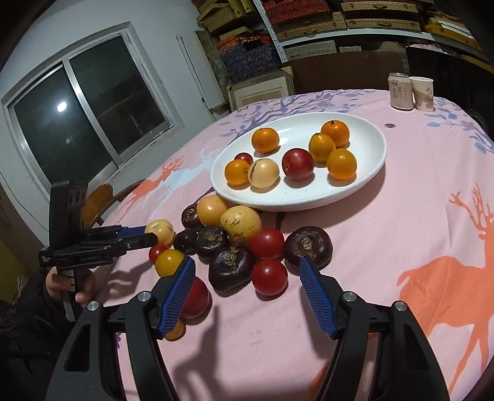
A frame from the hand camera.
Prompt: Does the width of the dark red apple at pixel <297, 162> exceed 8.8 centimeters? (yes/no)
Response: no

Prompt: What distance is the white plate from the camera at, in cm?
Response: roughly 33.3 centimeters

